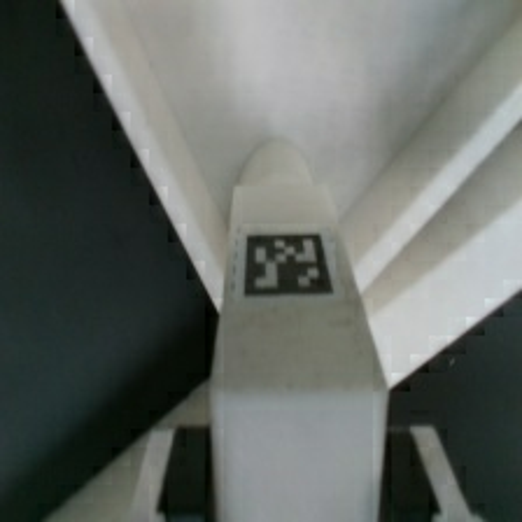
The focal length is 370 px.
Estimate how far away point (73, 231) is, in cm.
15.2
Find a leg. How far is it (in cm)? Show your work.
Location: (290, 350)
Opposite edges: (220, 333), (367, 333)
Span in the image = 367 - 220 = 147 px
True span ≈ 2.7 cm
Depth = focal length · true span / span in the image = 370 · 2.7 / 147 = 6.8 cm
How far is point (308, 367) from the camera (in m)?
0.063
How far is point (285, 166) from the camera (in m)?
0.133
